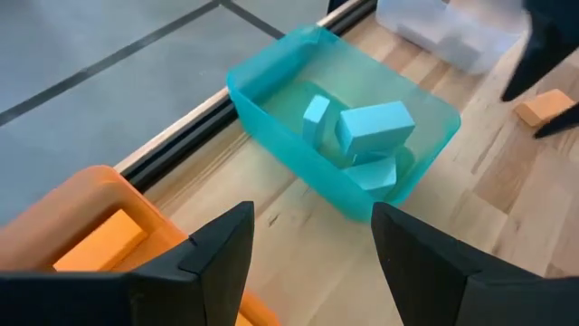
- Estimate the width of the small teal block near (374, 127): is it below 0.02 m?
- No.
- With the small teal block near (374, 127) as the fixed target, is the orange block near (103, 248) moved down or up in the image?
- Up.
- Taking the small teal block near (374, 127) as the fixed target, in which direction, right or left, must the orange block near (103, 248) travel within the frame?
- Right.
